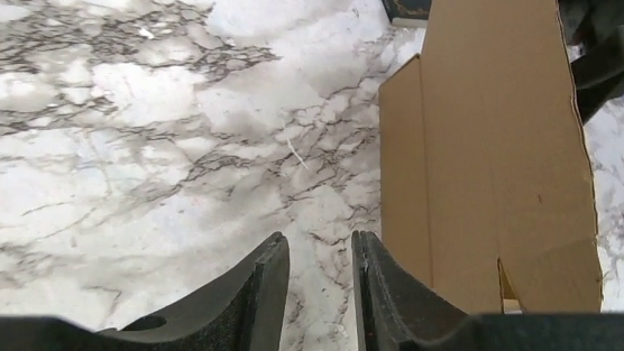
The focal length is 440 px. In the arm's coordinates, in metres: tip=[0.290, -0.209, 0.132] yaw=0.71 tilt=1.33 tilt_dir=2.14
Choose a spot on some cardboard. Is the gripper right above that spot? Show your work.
Cardboard: at (491, 216)
Where the gripper would land: (215, 295)
Gap right in the image ≈ 0.089 m
Gap up in the image ≈ 0.025 m
Image right, in the arm's axes = (cos(yaw), sin(yaw)) = (cos(0.71), sin(0.71)) = (0.758, 0.652)
Image up, in the arm's axes = (-sin(yaw), cos(yaw)) = (-0.652, 0.758)
Move = gap right × image right + gap up × image up = 0.089 × (0.758, 0.652) + 0.025 × (-0.652, 0.758) = (0.051, 0.077) m
New position = tip + move = (0.290, -0.209) + (0.051, 0.077) = (0.341, -0.132) m
Distance to move = √(0.051² + 0.077²) = 0.092 m
Lined up (within 0.02 m)? 0.092 ≥ 0.02, so no
